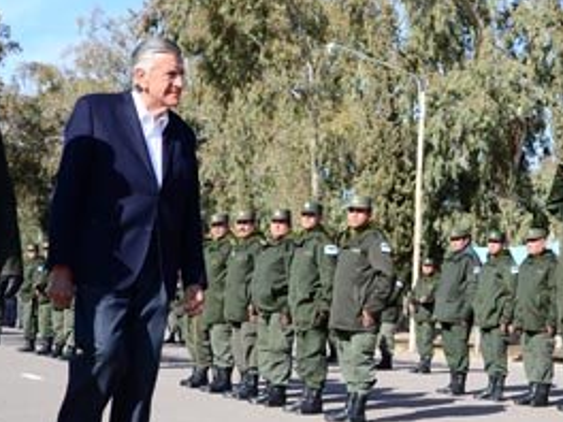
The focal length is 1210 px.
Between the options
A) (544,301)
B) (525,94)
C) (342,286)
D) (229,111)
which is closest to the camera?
(342,286)

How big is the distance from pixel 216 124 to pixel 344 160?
207 inches

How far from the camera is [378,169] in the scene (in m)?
37.8

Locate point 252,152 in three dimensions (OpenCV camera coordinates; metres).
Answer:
(-0.95, -1.98, 41.16)

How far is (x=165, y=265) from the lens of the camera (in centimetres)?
629

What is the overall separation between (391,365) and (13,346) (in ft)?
28.3

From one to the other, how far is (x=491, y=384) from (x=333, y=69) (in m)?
25.2

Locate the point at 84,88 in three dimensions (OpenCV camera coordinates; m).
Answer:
(-8.96, -5.63, 56.66)

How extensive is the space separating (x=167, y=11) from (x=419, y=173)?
48.0 ft

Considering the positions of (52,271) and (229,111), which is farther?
(229,111)

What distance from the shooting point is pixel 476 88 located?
3361 centimetres

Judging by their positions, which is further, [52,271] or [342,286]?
[342,286]

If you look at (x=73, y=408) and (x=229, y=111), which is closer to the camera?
(x=73, y=408)

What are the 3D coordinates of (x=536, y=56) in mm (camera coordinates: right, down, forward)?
(7308, -4446, 34219)

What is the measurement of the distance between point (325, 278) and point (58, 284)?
6505 mm

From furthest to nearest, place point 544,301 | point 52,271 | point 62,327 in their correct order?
point 62,327, point 544,301, point 52,271

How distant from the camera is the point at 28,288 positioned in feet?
80.5

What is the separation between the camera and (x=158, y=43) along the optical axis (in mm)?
6303

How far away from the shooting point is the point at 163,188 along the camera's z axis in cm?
628

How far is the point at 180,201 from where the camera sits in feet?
21.0

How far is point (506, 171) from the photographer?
119 ft

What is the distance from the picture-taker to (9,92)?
5997 cm

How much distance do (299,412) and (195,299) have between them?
590 centimetres
